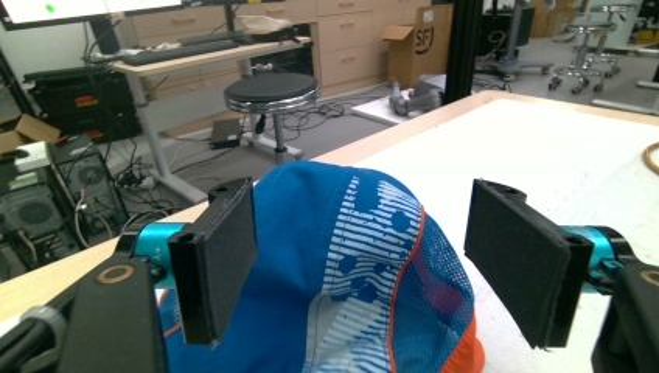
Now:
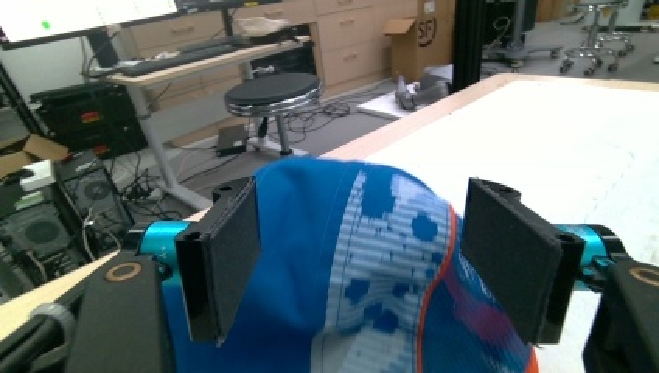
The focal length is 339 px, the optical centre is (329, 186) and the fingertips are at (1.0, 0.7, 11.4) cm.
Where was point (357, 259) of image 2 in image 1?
[349, 241]
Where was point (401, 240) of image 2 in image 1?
[383, 229]
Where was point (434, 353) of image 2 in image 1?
[402, 317]
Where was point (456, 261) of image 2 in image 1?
[424, 248]
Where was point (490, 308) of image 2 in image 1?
[448, 287]
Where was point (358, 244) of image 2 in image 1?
[350, 230]
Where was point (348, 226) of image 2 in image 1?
[344, 216]
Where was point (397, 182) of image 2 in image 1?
[382, 185]
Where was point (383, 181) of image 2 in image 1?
[371, 183]
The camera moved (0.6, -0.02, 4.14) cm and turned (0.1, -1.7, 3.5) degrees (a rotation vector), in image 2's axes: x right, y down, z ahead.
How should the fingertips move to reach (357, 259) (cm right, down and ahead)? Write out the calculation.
Match in image 1: (349, 241)
Lens distortion: small
With the camera's turn undone = (349, 241) rotated by (-0.1, 1.7, -3.5) degrees = (362, 240)
Disparity in y = 240 - 259 = -19 px
Pixels from centre = 240 - 186 = 54 px
Depth = (focal length · move down - pixels from centre · move ahead) / disparity = (339 · (-0.02) - 54 · 4.14) / (-19) = (-6.78 - 223.56) / (-19) = -230.34 / (-19) = 12.1 cm
Right of the camera = (x - centre x) · depth / focal length = (357 - 329) · 12.1 / 339 = 1.0 cm
Down from the camera = (y - centre y) · depth / focal length = (259 - 186) · 12.1 / 339 = 2.6 cm
Offset = (right, down, depth) - fingertips = (1.0, 2.6, 12.1) - (1.0, 0.7, 11.4) = (0.0, 1.9, 0.7) cm
Between the fingers? no
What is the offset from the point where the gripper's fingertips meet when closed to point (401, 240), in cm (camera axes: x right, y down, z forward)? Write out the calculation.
Match in image 1: (383, 229)
Lens distortion: small
With the camera's turn undone = (383, 229) rotated by (-0.1, 1.7, -3.5) degrees = (396, 226)
Disparity in y = 226 - 240 = -14 px
Pixels from centre = 226 - 186 = 40 px
Depth = (focal length · move down - pixels from centre · move ahead) / disparity = (339 · (-0.02) - 40 · 4.14) / (-14) = (-6.78 - 165.6) / (-14) = -172.38 / (-14) = 12.3 cm
Right of the camera = (x - centre x) · depth / focal length = (401 - 329) · 12.3 / 339 = 2.6 cm
Down from the camera = (y - centre y) · depth / focal length = (240 - 186) · 12.3 / 339 = 2.0 cm
Offset = (right, down, depth) - fingertips = (2.6, 2.0, 12.3) - (1.0, 0.7, 11.4) = (1.6, 1.3, 0.9) cm
Between the fingers? maybe
